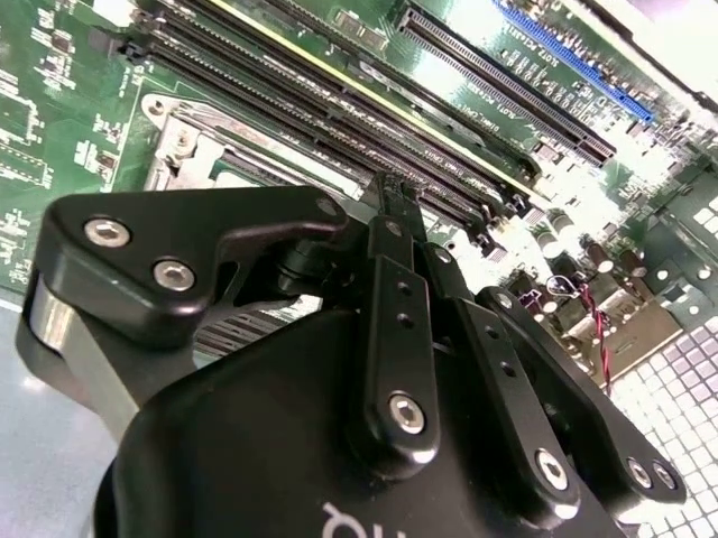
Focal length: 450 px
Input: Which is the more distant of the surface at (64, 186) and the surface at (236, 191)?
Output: the surface at (64, 186)
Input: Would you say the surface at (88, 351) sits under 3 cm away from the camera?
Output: no
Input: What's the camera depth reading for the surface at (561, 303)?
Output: 21.1 cm
